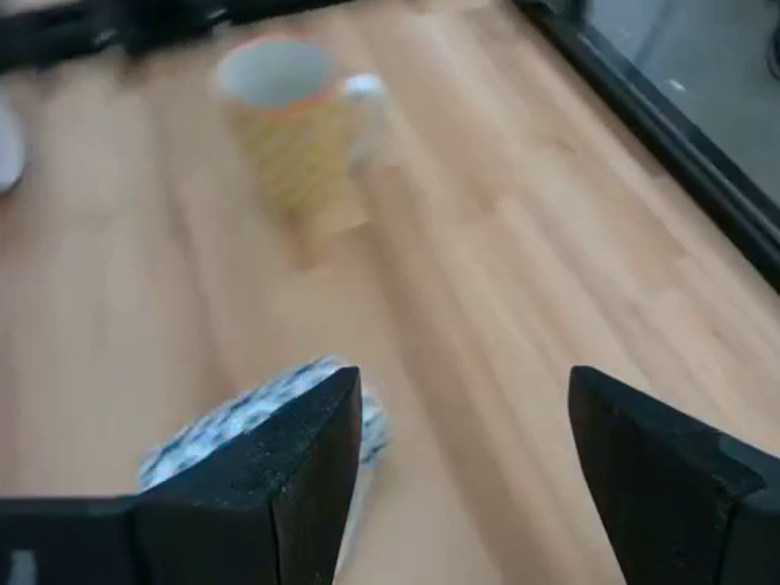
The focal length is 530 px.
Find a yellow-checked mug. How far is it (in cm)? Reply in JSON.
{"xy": [298, 108], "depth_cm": 32.4}
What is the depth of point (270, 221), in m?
0.41
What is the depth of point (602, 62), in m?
0.51
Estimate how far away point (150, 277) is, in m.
0.38
